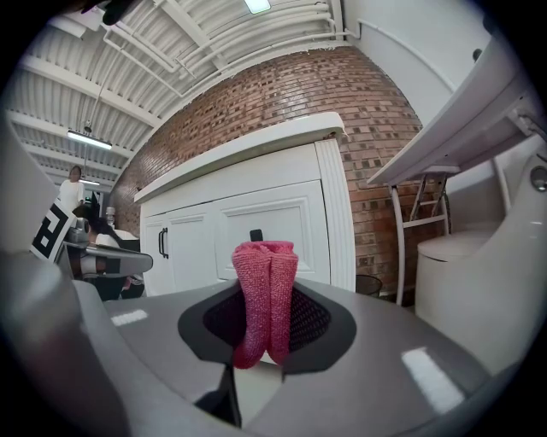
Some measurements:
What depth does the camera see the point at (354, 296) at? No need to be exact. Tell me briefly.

Measured from the camera, the point at (354, 296) is 0.06 m away.

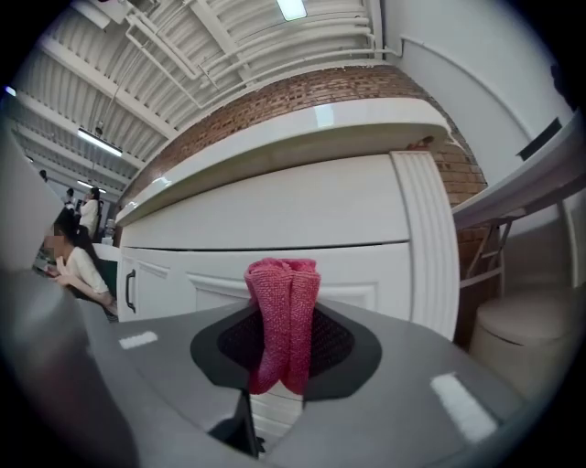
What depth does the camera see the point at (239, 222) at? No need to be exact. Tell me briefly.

Measured from the camera, the point at (239, 222) is 0.16 m away.

